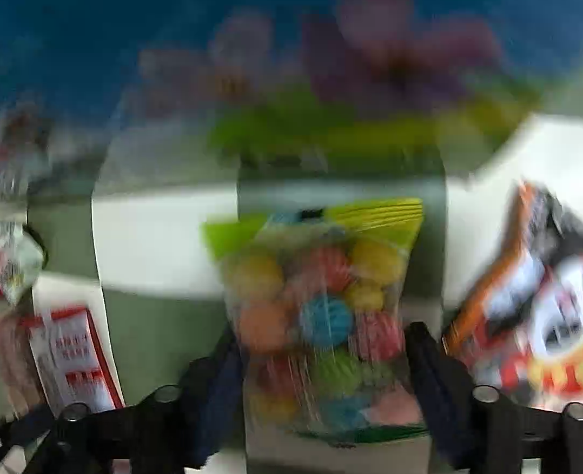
Find the distance between point (344, 243) and the camera. (Unit: m) A rough figure will do. Just the number.
0.10
Distance of the orange panda packet seen at (576, 324) from the lens? (Unit: m) A rough figure will do. Just the number.
0.08
Based on this photo, what's the distance between point (293, 218) and the orange panda packet seen at (576, 324)? (Unit: m) A rough figure will do. Just the number.
0.11
Does the camera see point (184, 175) at a greater distance than point (37, 265)?
No.
quick check: point (293, 218) or point (134, 381) closer to cam?
point (293, 218)
Looking at this photo, what's the depth of point (247, 221)? (Unit: m) A rough figure will do. Just the number.
0.11
